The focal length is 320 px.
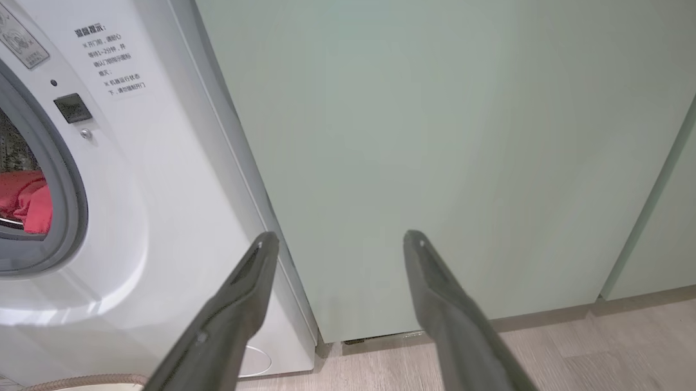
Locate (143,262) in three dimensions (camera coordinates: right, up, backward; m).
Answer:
(-0.231, -0.076, -0.345)

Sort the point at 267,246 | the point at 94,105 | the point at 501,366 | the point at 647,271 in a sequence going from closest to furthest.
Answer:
1. the point at 501,366
2. the point at 267,246
3. the point at 94,105
4. the point at 647,271

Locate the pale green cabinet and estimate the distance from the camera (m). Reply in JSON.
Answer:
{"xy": [442, 119], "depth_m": 0.292}

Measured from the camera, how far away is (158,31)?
22.8cm

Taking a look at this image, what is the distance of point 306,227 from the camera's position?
0.35m

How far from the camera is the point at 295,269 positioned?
1.336 feet

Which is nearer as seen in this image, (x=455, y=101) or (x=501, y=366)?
(x=501, y=366)

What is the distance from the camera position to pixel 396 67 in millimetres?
263

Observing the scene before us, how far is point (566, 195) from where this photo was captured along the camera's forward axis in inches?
13.94

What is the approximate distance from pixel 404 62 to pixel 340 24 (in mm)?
58

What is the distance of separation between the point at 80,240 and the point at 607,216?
0.62 m

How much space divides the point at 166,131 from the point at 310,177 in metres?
0.13

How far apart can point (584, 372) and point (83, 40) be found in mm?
733

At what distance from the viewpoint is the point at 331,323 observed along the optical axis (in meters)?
0.46

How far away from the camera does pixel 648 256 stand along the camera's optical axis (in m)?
0.42

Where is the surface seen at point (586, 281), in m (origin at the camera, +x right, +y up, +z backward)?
(0.343, -0.123, -0.445)

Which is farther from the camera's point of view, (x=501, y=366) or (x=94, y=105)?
(x=94, y=105)

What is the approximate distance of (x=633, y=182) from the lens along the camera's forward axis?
1.152ft
